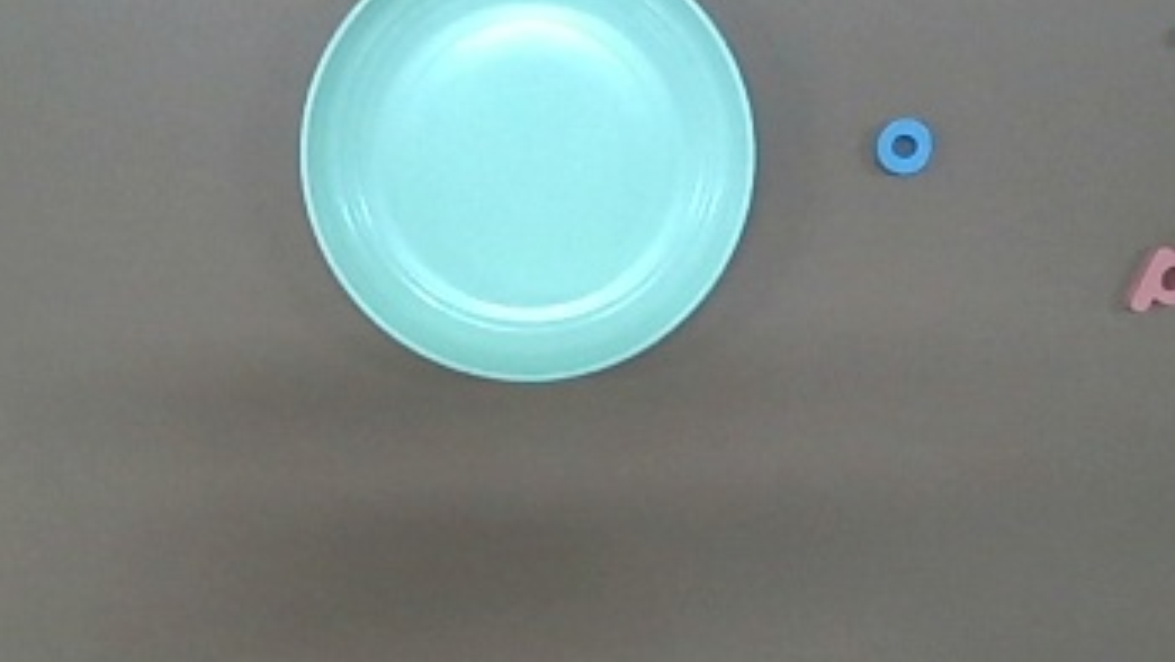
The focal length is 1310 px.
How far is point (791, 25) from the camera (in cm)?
58.4
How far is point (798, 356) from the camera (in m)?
0.606
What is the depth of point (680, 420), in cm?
61.1
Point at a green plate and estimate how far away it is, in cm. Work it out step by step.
Location: (528, 143)
Endpoints: (302, 155), (754, 155)
Apparent span = 754 − 302 = 452 px
Real span ≈ 19.6 cm
Depth = focal length × real span / apparent span = 1310 × 19.6 / 452 = 56.8 cm
